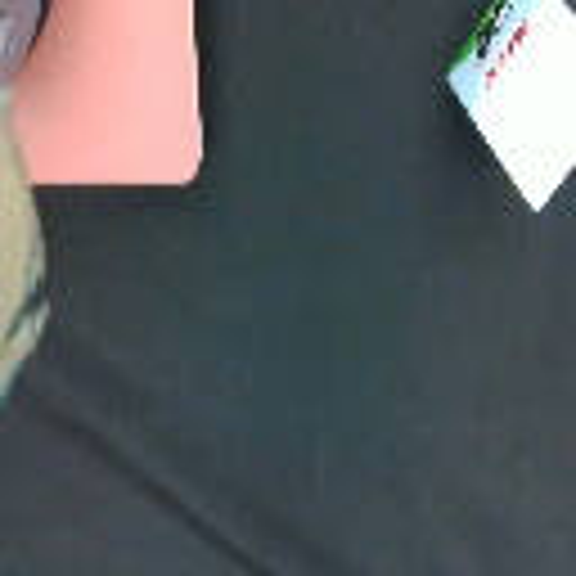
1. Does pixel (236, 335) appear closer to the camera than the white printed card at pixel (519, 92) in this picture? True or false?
False
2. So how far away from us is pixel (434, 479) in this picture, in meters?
Estimated at 0.414 meters.
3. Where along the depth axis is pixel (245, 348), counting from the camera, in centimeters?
About 37.8 centimeters from the camera.
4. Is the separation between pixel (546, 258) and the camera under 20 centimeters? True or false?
False
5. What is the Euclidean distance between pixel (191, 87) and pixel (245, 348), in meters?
0.142 meters or so.
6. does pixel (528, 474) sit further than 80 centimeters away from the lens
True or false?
False
